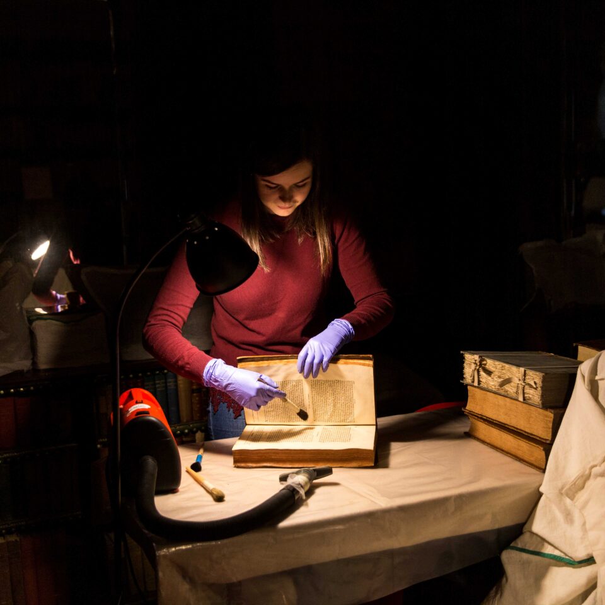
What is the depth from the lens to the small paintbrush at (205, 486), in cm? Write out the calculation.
Opposite edges: (188, 466), (223, 501)
True size parallel to the image plane ≈ 10.5 cm
Size in pixels = √((223 − 188)² + (501 − 466)²) = 49 px
Focal length ≈ 610 px
Depth = focal length × true size ÷ size in pixels = 610 × 10.5 ÷ 49 = 130.7 cm
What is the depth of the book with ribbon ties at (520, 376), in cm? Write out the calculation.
Opposite edges: (462, 360), (573, 386)
True size parallel to the image plane ≈ 28.0 cm
Size in pixels = √((573 − 462)² + (386 − 360)²) = 114 px
Depth = focal length × true size ÷ size in pixels = 610 × 28.0 ÷ 114 = 149.8 cm
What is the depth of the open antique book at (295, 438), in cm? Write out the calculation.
Opposite edges: (232, 448), (376, 448)
True size parallel to the image plane ≈ 36.9 cm
Size in pixels = 376 − 232 = 144 px
Depth = focal length × true size ÷ size in pixels = 610 × 36.9 ÷ 144 = 156.3 cm
